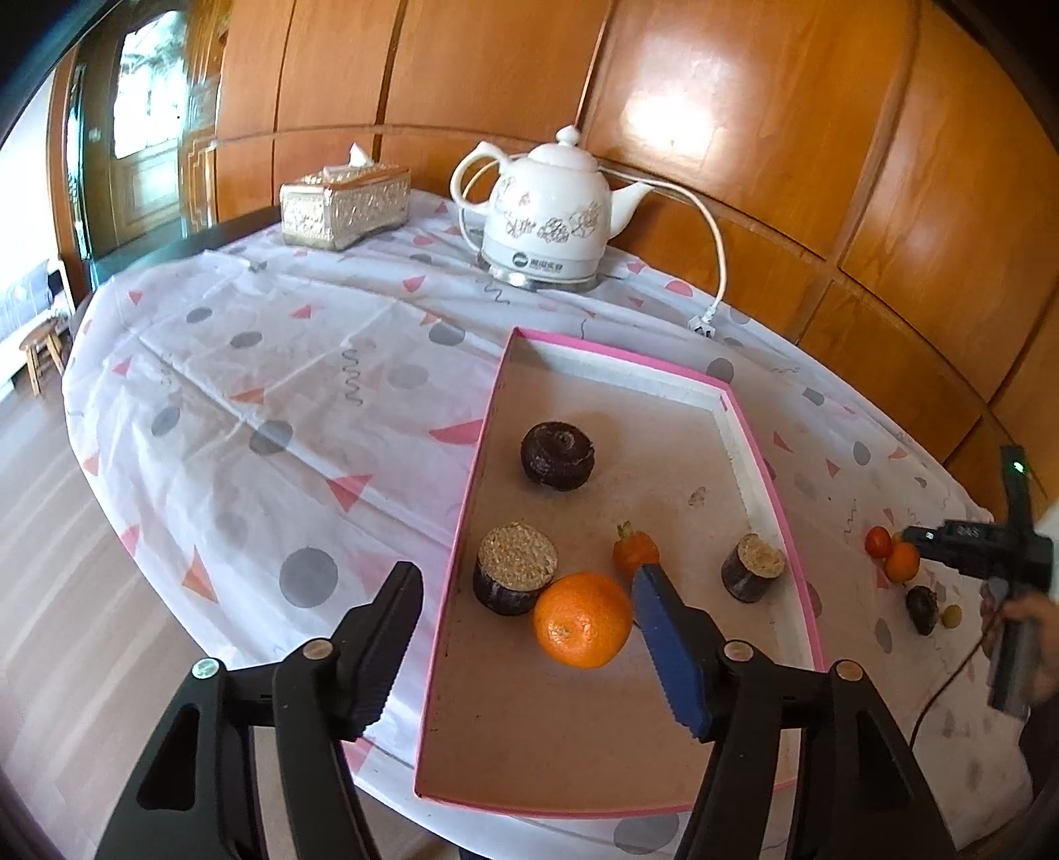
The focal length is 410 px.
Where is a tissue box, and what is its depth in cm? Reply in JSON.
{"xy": [332, 207], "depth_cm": 39.4}
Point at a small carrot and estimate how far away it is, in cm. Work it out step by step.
Position in the image: (634, 548)
Opposite edges: (613, 560), (650, 537)
Span in the image = √((650 − 613)² + (560 − 537)²) = 44 px
True span ≈ 2.2 cm
Depth = focal length × true span ÷ span in the image = 410 × 2.2 ÷ 44 = 20.5 cm
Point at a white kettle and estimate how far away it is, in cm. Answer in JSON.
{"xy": [553, 213], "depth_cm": 37.4}
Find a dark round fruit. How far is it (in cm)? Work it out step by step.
Position in the image: (556, 452)
Opposite edges: (521, 443), (593, 466)
Span in the image = √((593 − 521)² + (466 − 443)²) = 76 px
True span ≈ 4.2 cm
Depth = focal length × true span ÷ span in the image = 410 × 4.2 ÷ 76 = 22.7 cm
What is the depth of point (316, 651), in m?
0.07
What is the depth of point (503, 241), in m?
0.41
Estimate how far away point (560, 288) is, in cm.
44.7
